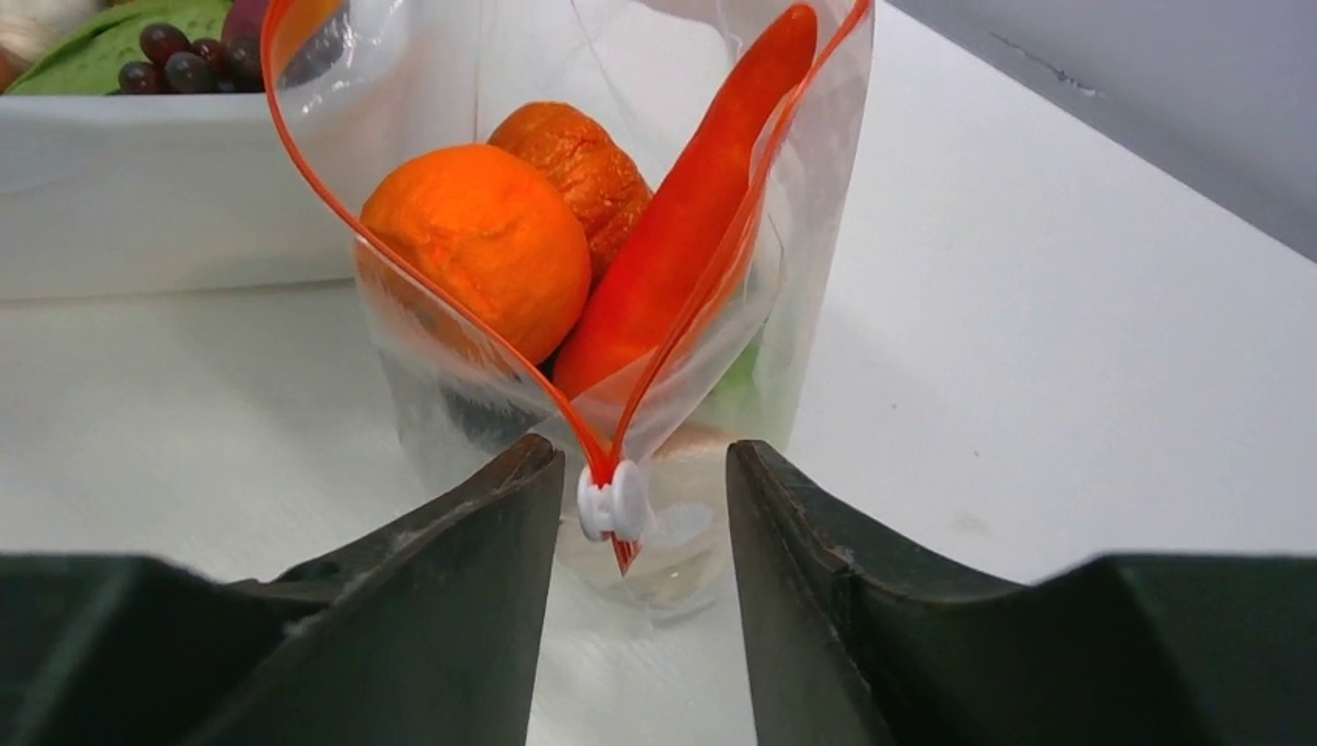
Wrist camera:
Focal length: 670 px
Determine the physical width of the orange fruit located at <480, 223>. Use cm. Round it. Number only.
6
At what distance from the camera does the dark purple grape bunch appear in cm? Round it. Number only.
31
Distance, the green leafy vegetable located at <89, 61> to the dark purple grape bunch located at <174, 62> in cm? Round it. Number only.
8
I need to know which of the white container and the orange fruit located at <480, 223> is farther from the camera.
white container
